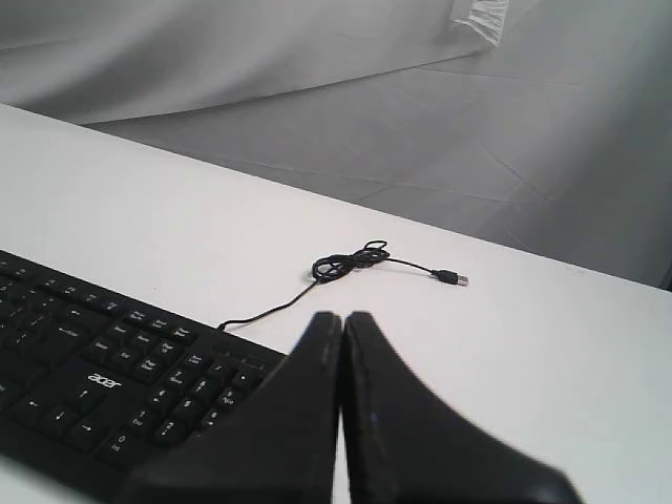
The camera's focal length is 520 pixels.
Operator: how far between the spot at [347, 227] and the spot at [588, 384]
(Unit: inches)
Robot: Estimated: 12.3 inches.
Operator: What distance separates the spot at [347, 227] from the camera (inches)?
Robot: Roughly 25.3 inches.
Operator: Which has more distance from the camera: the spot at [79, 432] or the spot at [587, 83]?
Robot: The spot at [587, 83] is further.
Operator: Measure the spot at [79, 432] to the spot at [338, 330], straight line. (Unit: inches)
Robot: About 10.6 inches apart.
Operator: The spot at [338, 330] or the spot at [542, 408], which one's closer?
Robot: The nearer one is the spot at [338, 330].
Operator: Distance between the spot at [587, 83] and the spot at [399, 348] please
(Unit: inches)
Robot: ~25.4 inches
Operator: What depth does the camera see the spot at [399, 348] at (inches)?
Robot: 17.7 inches or so.
